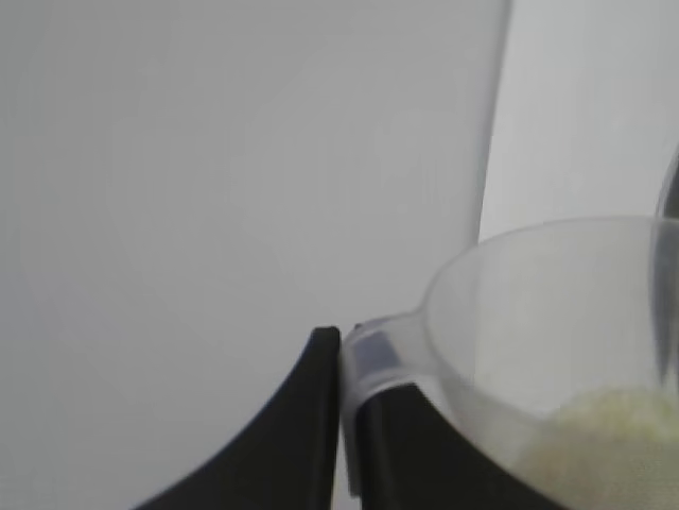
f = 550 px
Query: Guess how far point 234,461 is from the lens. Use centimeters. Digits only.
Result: 7.1
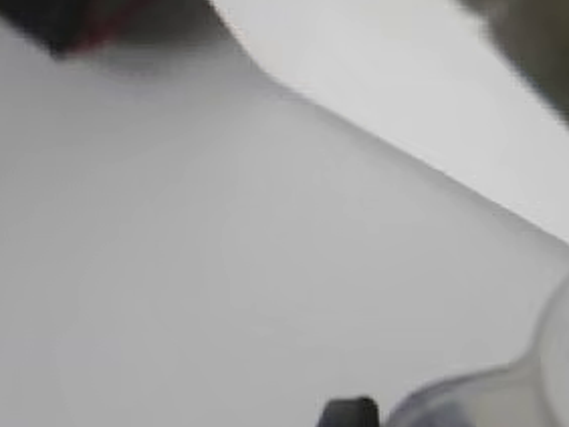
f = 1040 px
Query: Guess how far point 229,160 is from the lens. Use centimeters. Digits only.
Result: 57.8
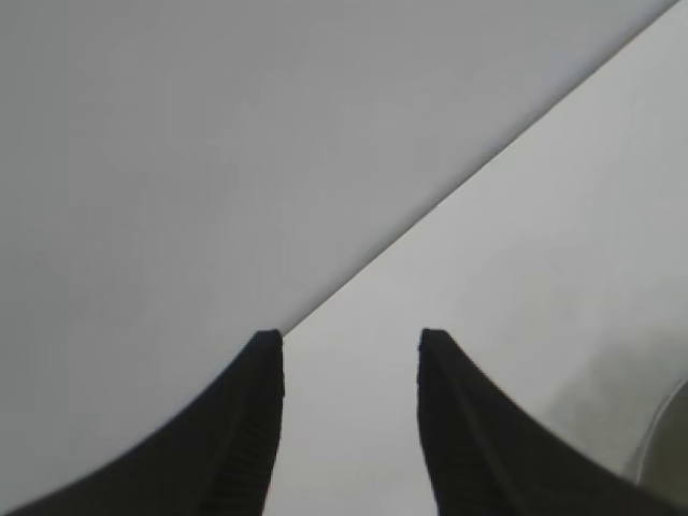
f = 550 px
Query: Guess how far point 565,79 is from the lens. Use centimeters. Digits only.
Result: 51.8
